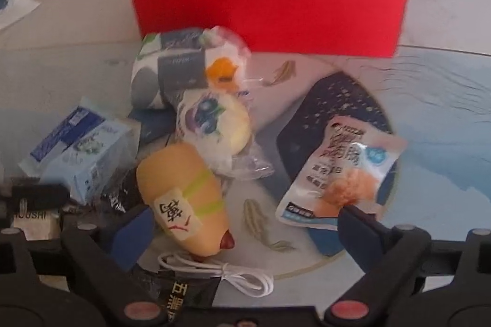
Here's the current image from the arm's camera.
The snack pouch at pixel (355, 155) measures 6.2 cm across.
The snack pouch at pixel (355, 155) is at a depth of 26.2 cm.
